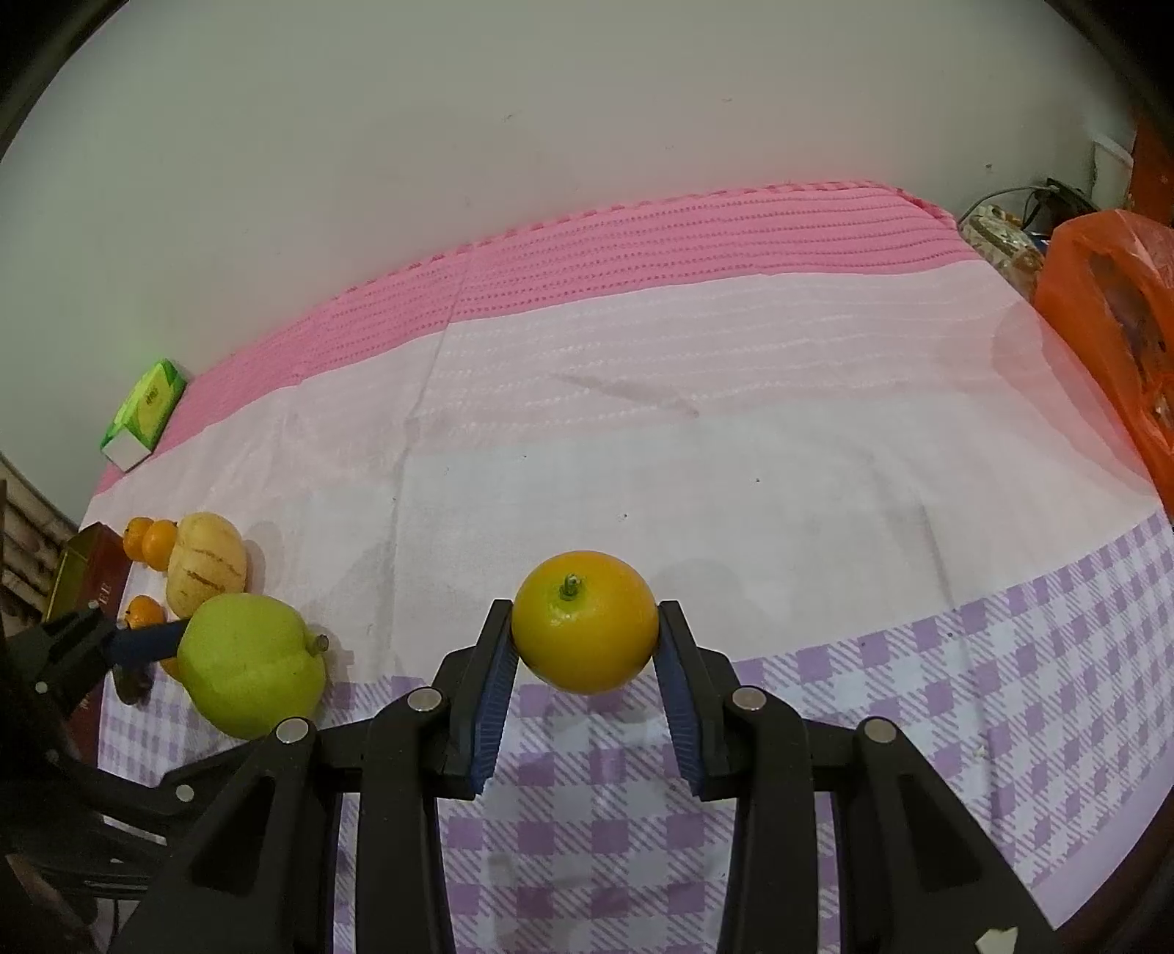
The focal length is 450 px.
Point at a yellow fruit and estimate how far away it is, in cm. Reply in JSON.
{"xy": [585, 621], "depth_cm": 9.4}
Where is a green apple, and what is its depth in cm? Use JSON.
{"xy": [250, 660], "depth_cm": 13.7}
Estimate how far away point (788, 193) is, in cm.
31.9
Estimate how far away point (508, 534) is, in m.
0.20
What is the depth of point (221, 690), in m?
0.13
